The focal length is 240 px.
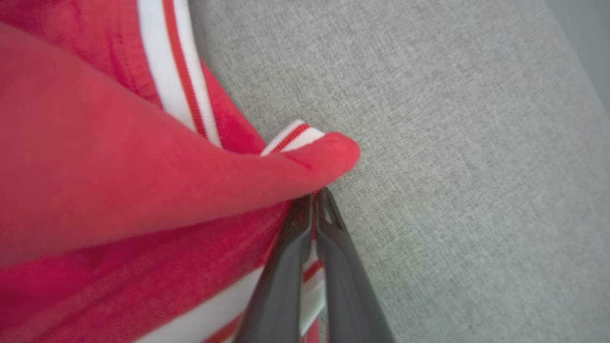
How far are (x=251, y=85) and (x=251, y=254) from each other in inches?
2.59

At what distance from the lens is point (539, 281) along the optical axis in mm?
106

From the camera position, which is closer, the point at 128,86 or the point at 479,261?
the point at 128,86

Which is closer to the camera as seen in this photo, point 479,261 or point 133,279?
point 133,279

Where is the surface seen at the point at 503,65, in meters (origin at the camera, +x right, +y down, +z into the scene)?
(0.098, -0.052, 0.110)

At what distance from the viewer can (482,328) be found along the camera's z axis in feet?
0.330

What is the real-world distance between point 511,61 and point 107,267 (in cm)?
19.5

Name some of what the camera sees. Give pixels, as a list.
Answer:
- garment (143, 181)

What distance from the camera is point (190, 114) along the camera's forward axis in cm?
8.3

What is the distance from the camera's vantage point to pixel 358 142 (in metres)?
0.097

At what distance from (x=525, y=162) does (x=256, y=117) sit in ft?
0.420

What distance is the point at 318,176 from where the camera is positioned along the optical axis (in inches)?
3.26

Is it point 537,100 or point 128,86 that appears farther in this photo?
point 537,100

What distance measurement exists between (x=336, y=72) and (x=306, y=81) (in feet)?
0.044

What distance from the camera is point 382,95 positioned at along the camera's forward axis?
3.90 inches

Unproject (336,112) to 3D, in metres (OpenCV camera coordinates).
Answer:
(0.014, -0.024, 0.096)

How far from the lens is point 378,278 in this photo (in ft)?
0.313

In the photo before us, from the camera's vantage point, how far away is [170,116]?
0.250ft
